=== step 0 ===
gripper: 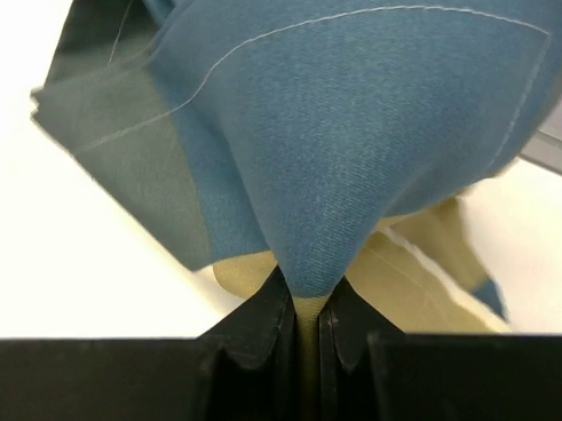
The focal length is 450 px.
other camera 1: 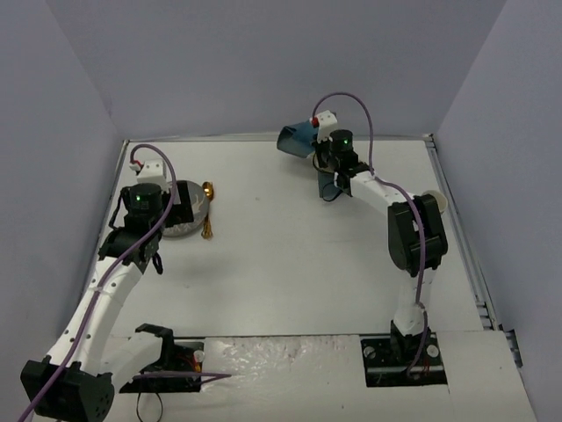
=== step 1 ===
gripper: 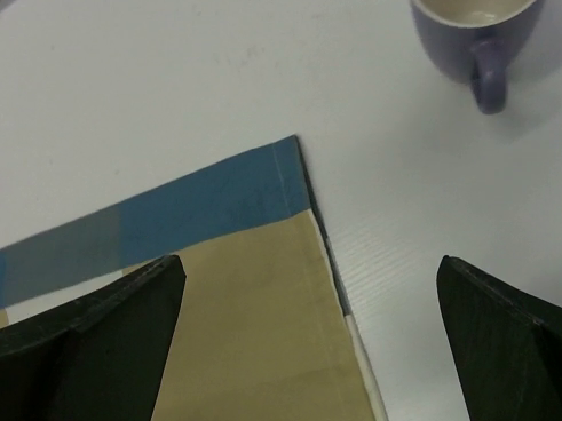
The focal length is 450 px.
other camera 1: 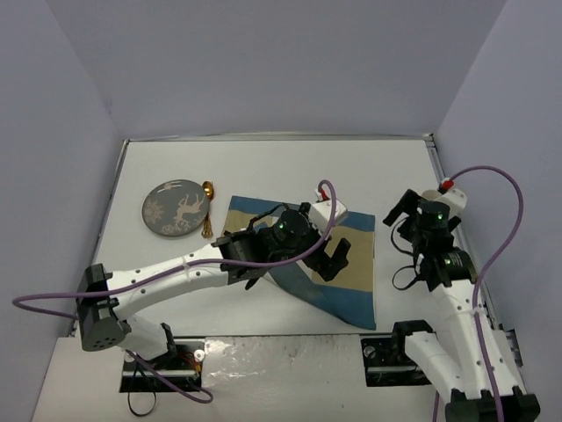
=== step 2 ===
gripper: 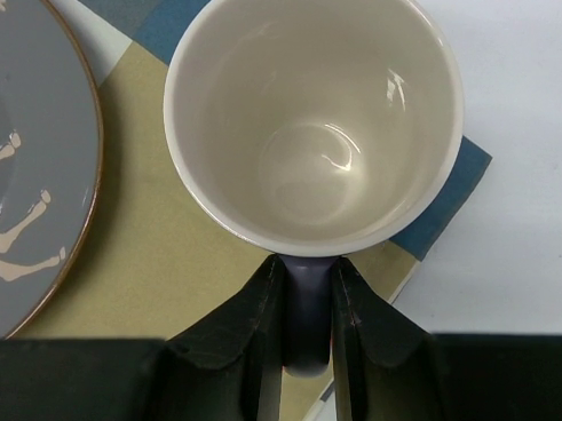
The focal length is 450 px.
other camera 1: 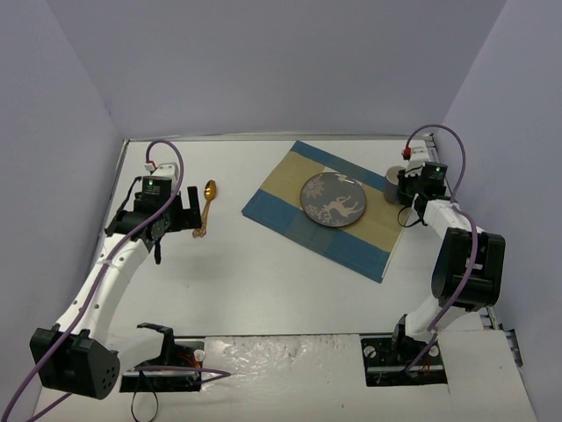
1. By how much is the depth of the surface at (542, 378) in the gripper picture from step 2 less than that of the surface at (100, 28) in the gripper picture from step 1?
17.0 inches.
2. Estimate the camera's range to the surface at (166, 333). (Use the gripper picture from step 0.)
10.7 inches.
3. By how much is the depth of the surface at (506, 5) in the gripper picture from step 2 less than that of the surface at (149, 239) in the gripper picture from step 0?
2.0 inches.
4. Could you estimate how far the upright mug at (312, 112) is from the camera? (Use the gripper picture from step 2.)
6.6 inches.
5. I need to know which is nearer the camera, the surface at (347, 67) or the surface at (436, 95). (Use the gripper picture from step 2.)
The surface at (436, 95).
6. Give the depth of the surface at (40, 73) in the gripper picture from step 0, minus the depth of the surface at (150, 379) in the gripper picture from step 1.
7.8 inches.
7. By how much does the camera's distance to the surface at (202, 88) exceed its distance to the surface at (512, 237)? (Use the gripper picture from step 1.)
4.1 inches.
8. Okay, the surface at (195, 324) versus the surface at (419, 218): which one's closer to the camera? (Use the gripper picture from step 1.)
The surface at (419, 218).
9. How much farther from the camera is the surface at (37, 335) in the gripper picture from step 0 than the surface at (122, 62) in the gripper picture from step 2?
1.5 inches.
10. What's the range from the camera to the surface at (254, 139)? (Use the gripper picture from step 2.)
6.3 inches.
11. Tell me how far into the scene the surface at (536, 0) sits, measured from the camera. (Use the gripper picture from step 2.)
9.3 inches.
